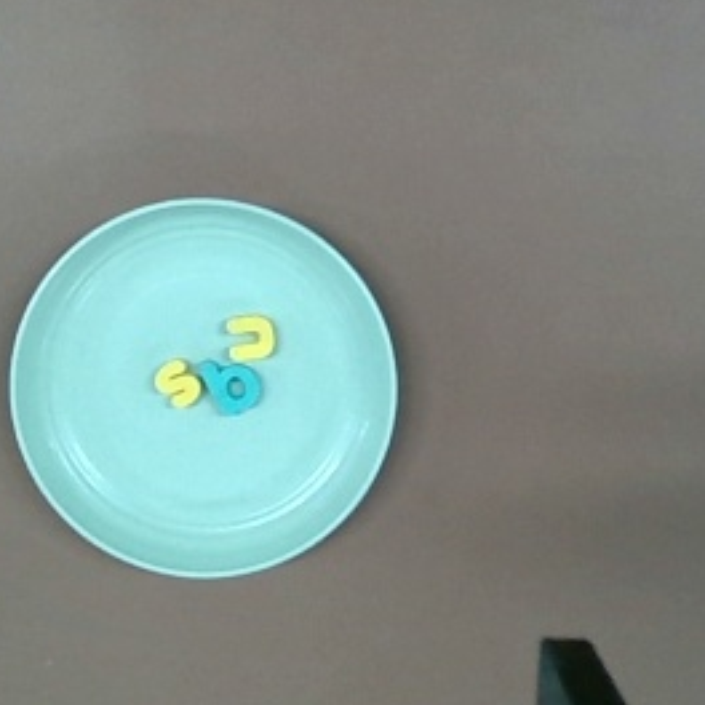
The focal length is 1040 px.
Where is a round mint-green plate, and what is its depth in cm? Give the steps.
Location: (193, 492)
Opposite edges: (12, 388), (396, 388)
Size in the image = 396 - 12 = 384 px
True size: about 19.9 cm
Depth = focal length * true size / size in the image = 1040 * 19.9 / 384 = 53.9 cm
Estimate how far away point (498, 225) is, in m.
0.549
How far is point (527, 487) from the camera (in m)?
0.563
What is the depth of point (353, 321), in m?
0.538
